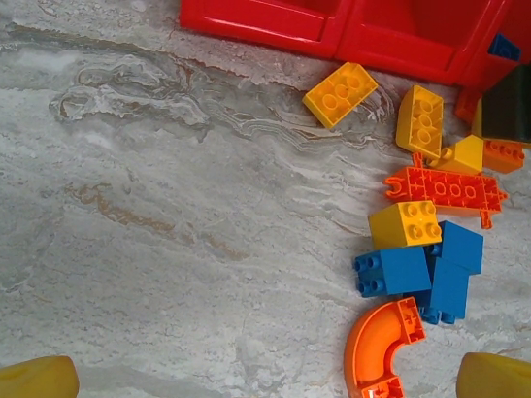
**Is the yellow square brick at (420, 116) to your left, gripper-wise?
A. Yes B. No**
B

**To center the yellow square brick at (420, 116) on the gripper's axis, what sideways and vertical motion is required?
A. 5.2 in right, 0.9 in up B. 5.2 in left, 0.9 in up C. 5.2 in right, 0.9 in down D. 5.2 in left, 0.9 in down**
A

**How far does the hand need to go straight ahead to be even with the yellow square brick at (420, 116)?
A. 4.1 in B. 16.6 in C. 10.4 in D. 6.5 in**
C

